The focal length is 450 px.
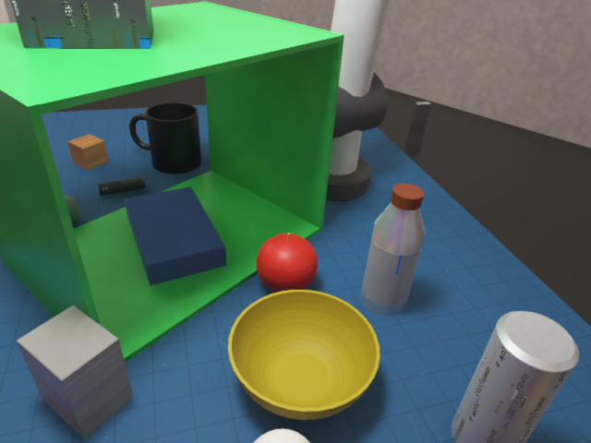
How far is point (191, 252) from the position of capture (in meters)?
0.512

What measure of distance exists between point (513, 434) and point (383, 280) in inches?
7.19

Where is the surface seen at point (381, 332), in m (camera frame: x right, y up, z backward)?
(0.092, -0.119, -0.476)

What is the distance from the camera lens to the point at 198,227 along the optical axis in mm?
552

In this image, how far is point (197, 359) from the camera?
1.428ft

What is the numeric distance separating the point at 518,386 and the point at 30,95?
373mm

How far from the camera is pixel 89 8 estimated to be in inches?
14.23

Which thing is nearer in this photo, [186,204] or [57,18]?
[57,18]

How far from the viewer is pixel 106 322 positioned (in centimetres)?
45.9

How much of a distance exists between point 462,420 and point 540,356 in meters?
0.104

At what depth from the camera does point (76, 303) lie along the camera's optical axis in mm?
382

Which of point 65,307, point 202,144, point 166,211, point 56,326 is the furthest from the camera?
point 202,144

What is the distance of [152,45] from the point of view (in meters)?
0.399

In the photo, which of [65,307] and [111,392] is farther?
[65,307]

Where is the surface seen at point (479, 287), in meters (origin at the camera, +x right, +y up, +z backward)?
(0.225, -0.081, -0.545)

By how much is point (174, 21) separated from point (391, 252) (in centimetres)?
33.9

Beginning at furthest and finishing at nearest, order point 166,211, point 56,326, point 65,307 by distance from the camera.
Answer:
point 166,211 > point 65,307 > point 56,326

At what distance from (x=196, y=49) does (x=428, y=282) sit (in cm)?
37.0

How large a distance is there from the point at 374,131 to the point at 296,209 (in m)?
0.372

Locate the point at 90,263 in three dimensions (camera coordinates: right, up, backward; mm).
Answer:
(-244, -50, -531)

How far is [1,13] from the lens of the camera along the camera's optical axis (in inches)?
56.99

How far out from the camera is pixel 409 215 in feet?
1.422

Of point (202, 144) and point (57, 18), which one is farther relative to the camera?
point (202, 144)
